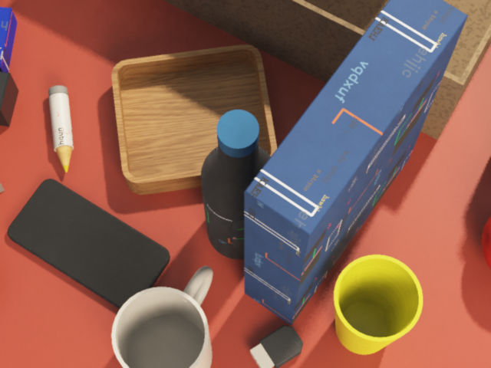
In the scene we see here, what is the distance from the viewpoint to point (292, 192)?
66.3cm

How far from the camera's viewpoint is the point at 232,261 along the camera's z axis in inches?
36.55

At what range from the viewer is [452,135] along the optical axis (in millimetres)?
971

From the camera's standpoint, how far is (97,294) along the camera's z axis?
2.990 ft

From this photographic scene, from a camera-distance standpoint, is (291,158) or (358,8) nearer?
(291,158)

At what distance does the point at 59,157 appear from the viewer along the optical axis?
950 mm

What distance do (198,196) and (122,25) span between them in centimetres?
19.5

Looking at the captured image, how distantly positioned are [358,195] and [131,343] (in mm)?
261

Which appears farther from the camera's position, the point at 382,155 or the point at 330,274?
the point at 330,274

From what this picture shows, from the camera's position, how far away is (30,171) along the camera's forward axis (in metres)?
0.958

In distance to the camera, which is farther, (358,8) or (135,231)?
(358,8)

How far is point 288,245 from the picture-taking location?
0.704 meters

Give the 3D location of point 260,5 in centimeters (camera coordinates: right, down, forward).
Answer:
(1.4, -16.1, 92.4)

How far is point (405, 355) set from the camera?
0.899m

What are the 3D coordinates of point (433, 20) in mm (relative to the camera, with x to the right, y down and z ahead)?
(129, -113, 706)

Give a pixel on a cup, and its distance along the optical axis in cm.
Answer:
[375, 303], 90.5 cm

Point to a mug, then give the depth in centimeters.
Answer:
[165, 327], 90.3 centimeters

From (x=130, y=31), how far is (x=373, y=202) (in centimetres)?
30.0

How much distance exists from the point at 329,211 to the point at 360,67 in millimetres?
102
